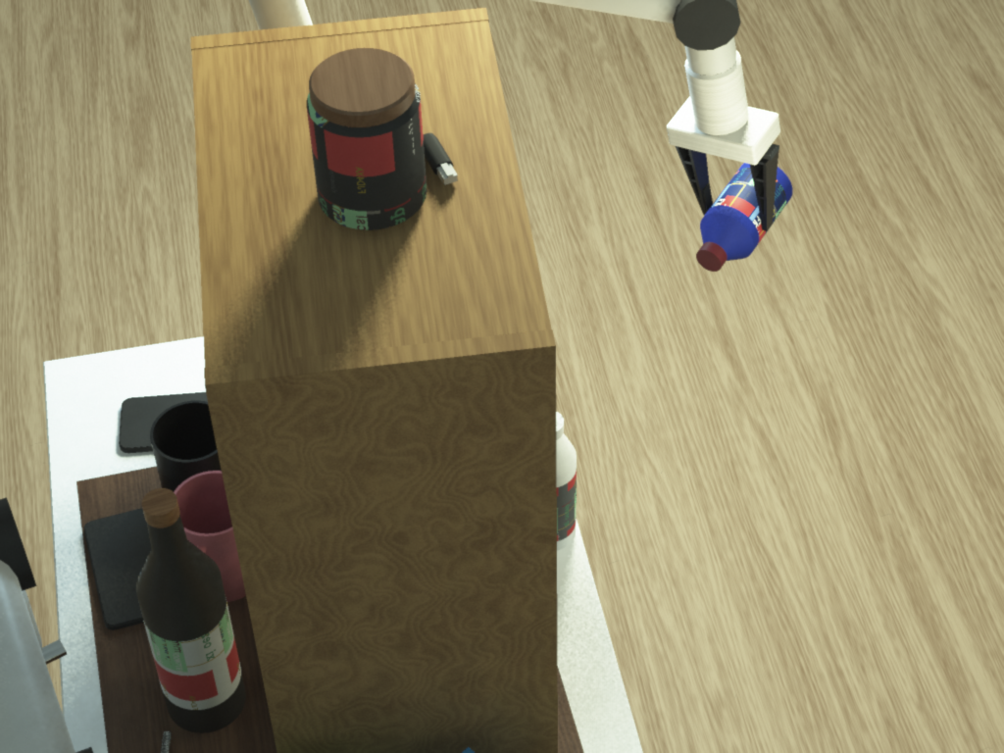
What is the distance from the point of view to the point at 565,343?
3102mm

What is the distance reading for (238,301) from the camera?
1485 mm

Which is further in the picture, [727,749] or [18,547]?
[727,749]

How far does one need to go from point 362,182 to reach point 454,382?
0.551ft

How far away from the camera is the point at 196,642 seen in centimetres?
178.0

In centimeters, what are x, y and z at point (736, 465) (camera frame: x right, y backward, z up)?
(34.5, -292.7, -13.1)

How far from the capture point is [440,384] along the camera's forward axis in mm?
1461

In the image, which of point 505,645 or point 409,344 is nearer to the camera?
point 409,344

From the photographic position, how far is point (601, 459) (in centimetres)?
294.0

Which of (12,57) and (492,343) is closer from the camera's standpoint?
(492,343)

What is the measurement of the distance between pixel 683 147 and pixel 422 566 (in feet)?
2.048

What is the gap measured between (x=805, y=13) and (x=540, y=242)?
0.776 meters

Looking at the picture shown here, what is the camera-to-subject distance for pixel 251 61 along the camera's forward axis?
167.9cm

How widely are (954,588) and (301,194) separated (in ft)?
4.929

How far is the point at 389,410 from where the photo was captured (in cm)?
147.4

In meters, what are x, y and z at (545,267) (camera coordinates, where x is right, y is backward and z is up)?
(0.071, -3.218, 0.177)

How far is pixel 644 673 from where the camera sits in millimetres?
2684

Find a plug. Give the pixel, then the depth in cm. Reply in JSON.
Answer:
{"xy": [438, 159], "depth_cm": 157.0}
